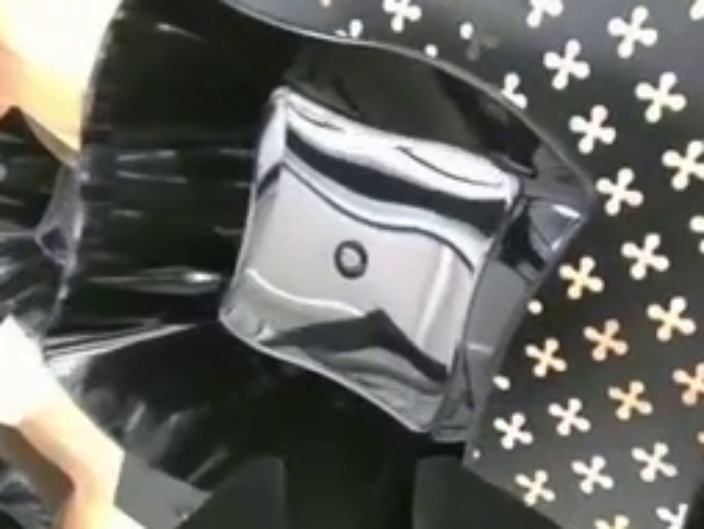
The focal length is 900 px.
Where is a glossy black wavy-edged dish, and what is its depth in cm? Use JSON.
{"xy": [342, 156], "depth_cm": 16.1}
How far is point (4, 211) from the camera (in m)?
0.405
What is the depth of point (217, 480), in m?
0.165
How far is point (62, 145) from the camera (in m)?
0.402
